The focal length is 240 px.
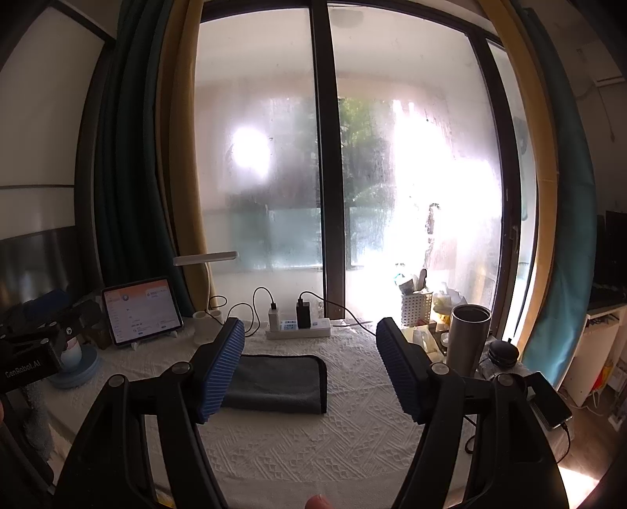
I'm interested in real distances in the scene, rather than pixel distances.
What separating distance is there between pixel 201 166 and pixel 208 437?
0.829 m

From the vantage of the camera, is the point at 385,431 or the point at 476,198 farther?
the point at 476,198

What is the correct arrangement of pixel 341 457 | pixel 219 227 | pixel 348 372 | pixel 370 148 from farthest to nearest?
pixel 219 227
pixel 370 148
pixel 348 372
pixel 341 457

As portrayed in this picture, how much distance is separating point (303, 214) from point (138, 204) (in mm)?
582

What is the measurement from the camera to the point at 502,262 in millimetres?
855

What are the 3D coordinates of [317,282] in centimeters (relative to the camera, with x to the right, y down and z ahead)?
(2.7, 9.5, 88.8)

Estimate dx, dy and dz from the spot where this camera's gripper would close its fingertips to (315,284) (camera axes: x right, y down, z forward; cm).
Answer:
(2.0, 6.6, 76.0)

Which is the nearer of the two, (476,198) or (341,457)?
(341,457)

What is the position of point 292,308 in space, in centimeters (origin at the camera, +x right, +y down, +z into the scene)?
(-6.4, 19.6, 90.4)

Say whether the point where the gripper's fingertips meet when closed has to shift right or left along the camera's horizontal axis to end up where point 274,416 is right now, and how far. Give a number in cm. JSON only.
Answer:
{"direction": "left", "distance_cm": 6.5}

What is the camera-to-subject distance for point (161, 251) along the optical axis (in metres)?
0.663

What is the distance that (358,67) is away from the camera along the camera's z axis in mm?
694

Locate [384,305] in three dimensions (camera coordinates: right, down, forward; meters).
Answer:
(0.286, 0.184, 0.884)

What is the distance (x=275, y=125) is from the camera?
767 mm

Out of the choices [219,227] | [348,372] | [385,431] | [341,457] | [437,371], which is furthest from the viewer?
[219,227]

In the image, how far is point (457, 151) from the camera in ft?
2.520

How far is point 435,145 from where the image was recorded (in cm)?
76.3

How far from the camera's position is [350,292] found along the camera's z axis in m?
0.863

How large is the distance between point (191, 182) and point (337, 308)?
25.24 inches

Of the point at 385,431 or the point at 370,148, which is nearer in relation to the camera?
the point at 385,431

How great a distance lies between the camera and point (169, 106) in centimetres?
55.8

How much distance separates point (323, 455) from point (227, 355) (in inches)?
12.95

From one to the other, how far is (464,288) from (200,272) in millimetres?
1053

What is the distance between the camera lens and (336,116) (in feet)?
2.373

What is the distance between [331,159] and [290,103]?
0.906 feet

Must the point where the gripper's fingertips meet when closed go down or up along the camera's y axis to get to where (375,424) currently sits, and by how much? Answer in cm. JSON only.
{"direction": "down", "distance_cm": 25.4}

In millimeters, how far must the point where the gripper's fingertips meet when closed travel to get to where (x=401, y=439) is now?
339
